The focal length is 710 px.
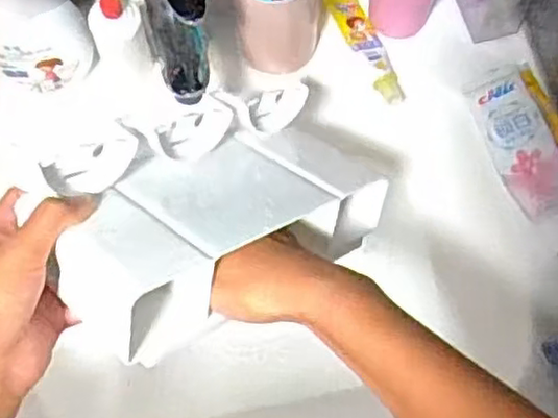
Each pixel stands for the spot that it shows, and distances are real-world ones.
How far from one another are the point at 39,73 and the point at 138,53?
9.0 centimetres

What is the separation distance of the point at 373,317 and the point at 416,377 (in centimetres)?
3.8

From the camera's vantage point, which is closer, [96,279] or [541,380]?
[541,380]

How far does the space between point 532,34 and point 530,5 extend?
2.5 cm

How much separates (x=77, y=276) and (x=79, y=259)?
0.016 metres

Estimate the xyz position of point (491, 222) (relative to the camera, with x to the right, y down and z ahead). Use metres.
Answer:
(0.180, 0.011, 0.597)

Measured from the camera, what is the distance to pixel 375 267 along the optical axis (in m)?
0.693

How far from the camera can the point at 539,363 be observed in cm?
51.9

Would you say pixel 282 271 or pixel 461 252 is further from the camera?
pixel 461 252

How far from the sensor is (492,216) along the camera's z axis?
59.6 centimetres

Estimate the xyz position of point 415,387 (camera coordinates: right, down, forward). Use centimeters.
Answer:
(6.7, 8.8, 34.9)

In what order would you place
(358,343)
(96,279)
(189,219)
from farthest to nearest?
(96,279)
(189,219)
(358,343)

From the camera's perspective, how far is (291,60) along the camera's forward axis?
1.979 feet

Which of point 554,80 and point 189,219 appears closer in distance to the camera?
point 189,219

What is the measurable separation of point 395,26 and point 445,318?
0.266 metres

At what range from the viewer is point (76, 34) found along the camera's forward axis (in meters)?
0.575

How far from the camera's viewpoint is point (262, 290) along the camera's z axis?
392mm

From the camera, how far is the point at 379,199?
51.4 centimetres

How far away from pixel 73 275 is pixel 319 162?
0.240 m

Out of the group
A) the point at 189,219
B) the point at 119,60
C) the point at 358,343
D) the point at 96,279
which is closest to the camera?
the point at 358,343

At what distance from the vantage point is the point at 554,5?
1.860 feet

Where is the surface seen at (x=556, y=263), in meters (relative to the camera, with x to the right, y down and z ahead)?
(0.209, 0.041, 0.531)

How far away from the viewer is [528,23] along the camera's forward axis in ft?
1.998
